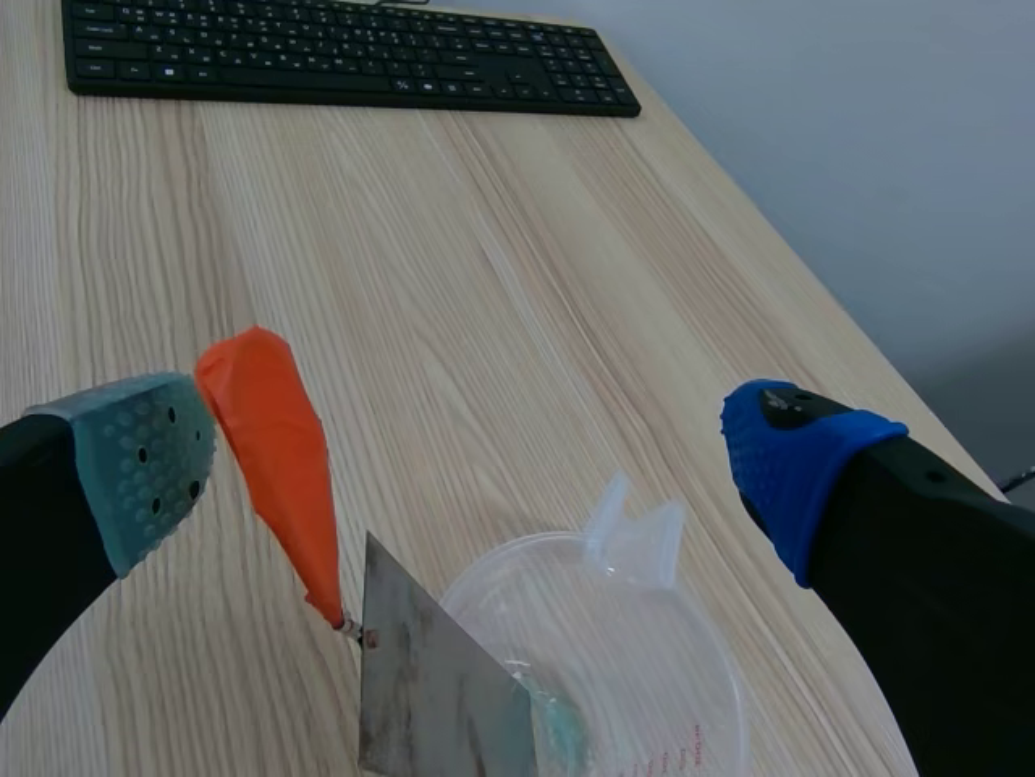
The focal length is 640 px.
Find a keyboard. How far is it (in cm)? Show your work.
Position in the image: (321, 52)
Opposite edges: (65, 42), (614, 64)
Size in the image = sqrt((614 - 65)^2 + (64 - 42)^2) = 549 px
Actual size ≈ 40.9 cm
Distance from the camera = focal length * actual size / size in the image = 640 * 40.9 / 549 = 47.7 cm
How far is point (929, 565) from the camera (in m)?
0.072
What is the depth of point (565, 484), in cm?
30.9
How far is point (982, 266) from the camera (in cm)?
67.8
